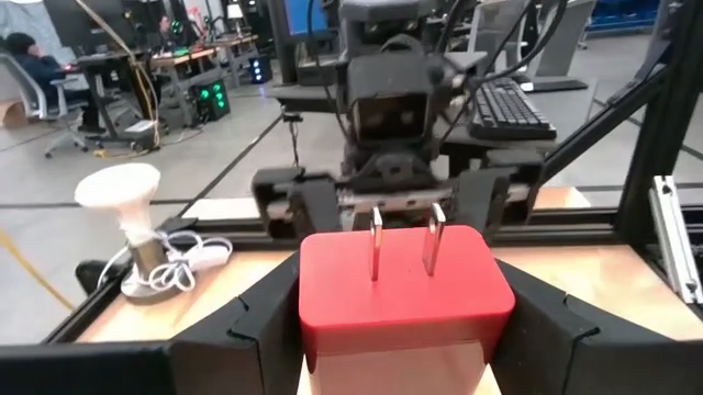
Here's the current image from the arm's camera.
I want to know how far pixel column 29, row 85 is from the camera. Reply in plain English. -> Looks like 358.5 centimetres.
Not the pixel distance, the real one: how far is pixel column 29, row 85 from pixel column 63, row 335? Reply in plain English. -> Best guess: 452.7 centimetres.
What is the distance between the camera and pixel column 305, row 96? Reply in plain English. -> 92.6 centimetres.
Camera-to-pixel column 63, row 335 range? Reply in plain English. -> Roughly 42.7 centimetres.
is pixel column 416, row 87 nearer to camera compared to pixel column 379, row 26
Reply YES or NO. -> YES
